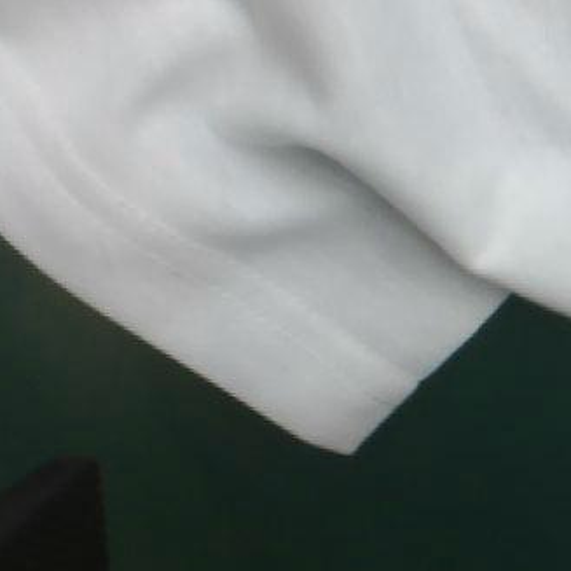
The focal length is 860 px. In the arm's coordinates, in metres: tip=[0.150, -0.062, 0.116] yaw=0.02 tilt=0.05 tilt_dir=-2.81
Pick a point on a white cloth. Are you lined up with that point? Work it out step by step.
White cloth: at (292, 140)
Going straight down, the gripper lands at: (413, 378)
Gap right in the picture ≈ -0.019 m
Gap up in the picture ≈ 0.043 m
Picture right, in the arm's axes = (cos(yaw), sin(yaw)) = (cos(0.02), sin(0.02)) = (1.000, 0.020)
Picture up, in the arm's axes = (-sin(yaw), cos(yaw)) = (-0.020, 1.000)
Move = gap right × picture right + gap up × picture up = -0.019 × (1.000, 0.020) + 0.043 × (-0.020, 1.000) = (-0.020, 0.043) m
Goal = tip + move = (0.150, -0.062) + (-0.020, 0.043) = (0.130, -0.019) m
Distance to move = √((-0.020)² + 0.043²) = 0.047 m
Lined up (within 0.02 m)? 0.047 ≥ 0.02, so no
